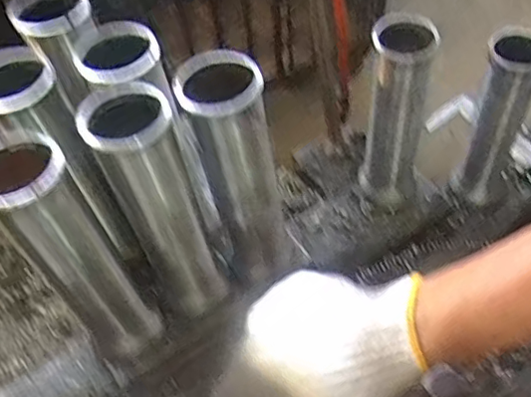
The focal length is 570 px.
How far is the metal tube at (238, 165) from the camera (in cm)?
41.3
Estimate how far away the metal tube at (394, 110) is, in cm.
52.1
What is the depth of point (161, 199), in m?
0.376
